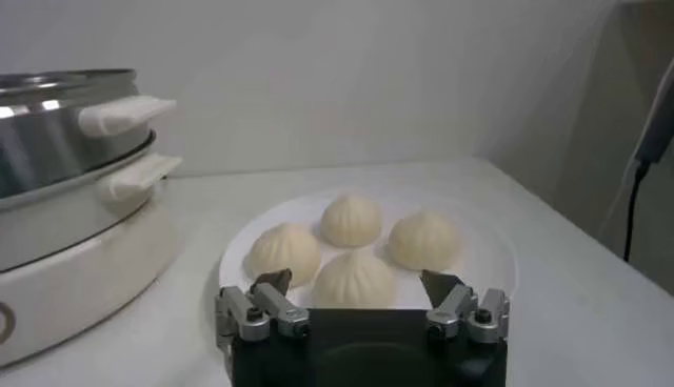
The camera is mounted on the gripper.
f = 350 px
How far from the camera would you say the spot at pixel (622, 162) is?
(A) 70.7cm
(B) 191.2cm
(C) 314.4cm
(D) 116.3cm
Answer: (A)
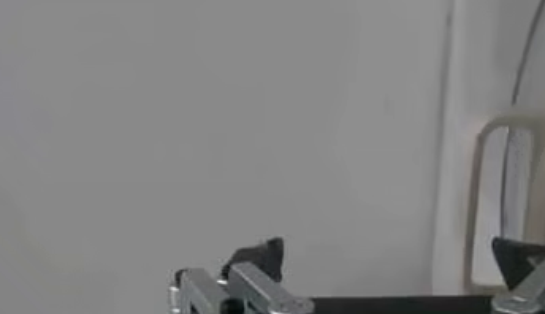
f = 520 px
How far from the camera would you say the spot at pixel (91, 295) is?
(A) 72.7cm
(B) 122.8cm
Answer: (A)
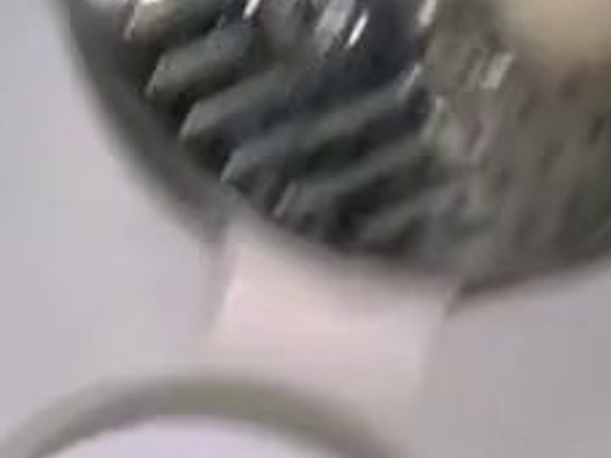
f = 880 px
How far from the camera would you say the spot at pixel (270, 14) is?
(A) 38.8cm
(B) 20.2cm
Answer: (A)
